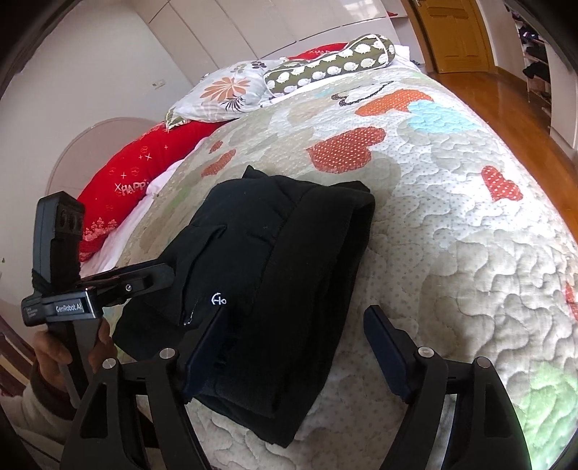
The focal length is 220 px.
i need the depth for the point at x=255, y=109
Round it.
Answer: 24 inches
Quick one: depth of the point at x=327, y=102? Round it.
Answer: 14 inches
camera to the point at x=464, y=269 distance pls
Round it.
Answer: 4 inches
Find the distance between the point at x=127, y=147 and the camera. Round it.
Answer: 26 inches
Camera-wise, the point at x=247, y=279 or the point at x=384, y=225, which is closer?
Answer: the point at x=247, y=279
